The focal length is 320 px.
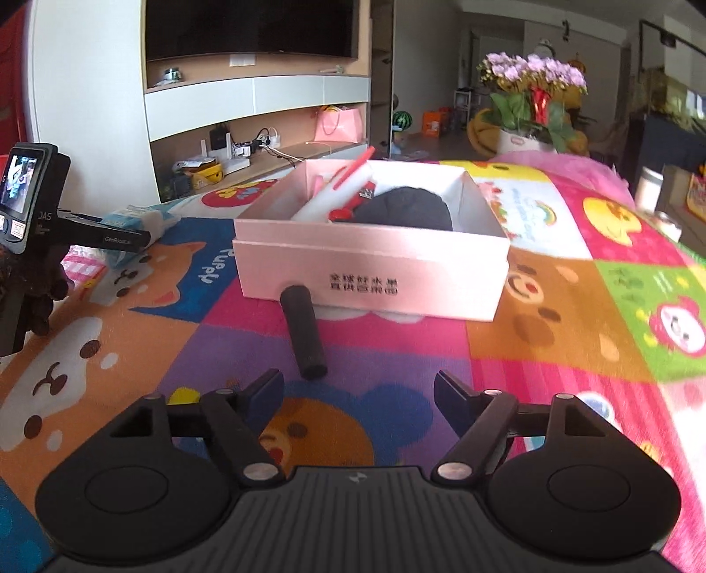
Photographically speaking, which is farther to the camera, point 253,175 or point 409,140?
point 409,140

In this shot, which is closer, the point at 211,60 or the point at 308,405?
the point at 308,405

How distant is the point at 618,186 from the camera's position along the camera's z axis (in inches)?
20.72

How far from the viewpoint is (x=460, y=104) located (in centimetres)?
450.4

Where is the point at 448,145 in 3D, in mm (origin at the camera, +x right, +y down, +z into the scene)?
(982, -1652, 3245)

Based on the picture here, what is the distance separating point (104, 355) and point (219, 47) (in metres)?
1.547

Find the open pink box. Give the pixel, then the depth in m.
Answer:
(371, 269), 0.225 m

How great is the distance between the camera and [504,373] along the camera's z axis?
19.6cm

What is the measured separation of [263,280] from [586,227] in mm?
426

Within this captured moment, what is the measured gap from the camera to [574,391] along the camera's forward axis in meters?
0.183

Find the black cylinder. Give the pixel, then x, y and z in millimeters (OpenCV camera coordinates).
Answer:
(305, 333), at (-34, 23, 205)

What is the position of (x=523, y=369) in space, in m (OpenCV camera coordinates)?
(0.111, 0.049, 0.198)

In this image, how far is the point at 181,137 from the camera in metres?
1.295

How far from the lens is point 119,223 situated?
0.296 m

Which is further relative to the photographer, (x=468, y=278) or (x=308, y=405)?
(x=468, y=278)

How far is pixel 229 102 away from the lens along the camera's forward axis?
1191 mm

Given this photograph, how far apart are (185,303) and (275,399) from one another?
185 mm

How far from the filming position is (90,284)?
275 millimetres

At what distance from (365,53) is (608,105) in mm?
3750
